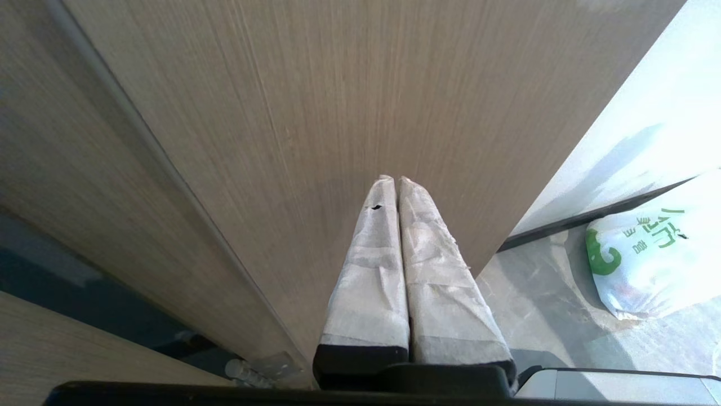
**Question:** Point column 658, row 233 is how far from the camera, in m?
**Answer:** 0.677

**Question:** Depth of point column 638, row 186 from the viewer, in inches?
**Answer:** 32.9

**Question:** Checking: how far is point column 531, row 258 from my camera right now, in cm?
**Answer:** 84.8

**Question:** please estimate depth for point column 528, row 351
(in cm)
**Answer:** 74.2

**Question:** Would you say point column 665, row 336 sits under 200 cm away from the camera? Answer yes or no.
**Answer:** yes

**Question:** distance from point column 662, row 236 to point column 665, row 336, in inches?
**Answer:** 9.5

